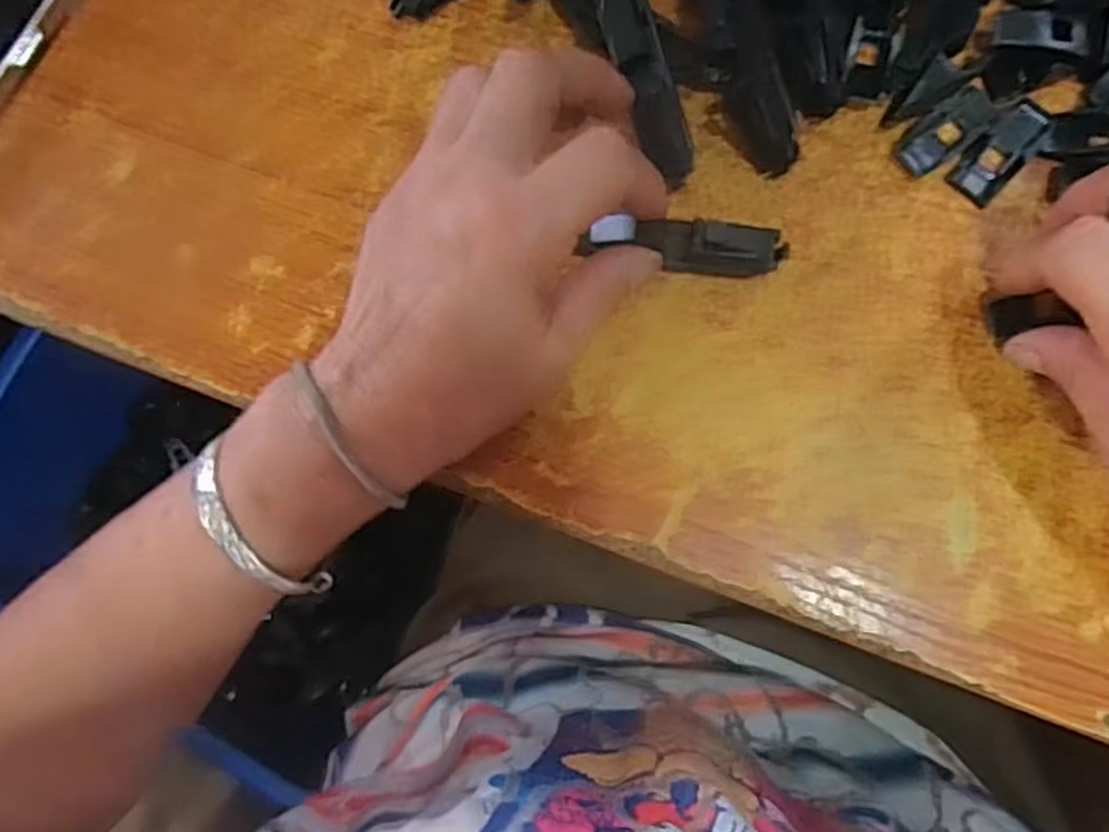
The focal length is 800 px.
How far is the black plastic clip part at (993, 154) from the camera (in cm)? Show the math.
Opposite edges: (1042, 111), (961, 195)
Physical span: about 4.4 cm
Span in pixels = sqrt((1042 - 961)^2 + (195 - 111)^2) = 117 px
Depth = focal length * physical span / span in pixels = 800 * 4.4 / 117 = 30.1 cm
